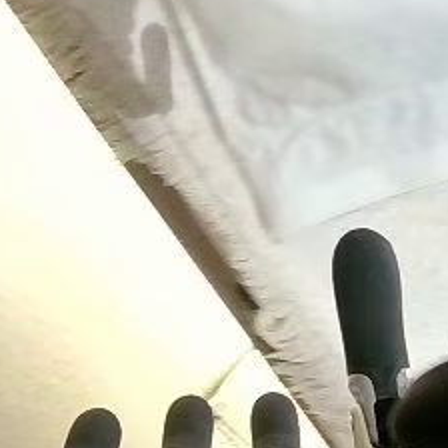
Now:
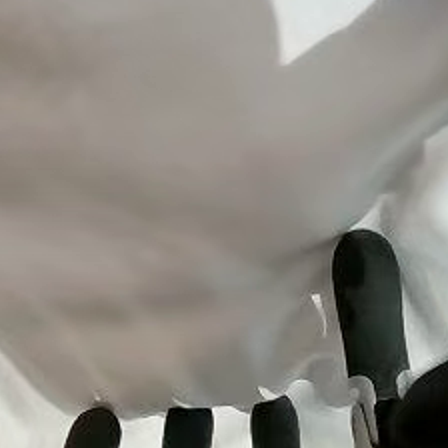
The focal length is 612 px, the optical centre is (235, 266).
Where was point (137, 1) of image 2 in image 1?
out of view
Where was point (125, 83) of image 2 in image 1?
out of view
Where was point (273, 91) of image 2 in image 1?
out of view
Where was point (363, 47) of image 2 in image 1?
out of view
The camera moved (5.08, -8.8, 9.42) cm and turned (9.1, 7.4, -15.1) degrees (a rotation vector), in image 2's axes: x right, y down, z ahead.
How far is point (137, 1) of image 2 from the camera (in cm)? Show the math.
Match in image 1: out of view, so can't triangulate
Estimated depth ≈ 11.2 cm
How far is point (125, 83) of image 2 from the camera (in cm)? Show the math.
Match in image 1: out of view, so can't triangulate
Estimated depth ≈ 11.9 cm
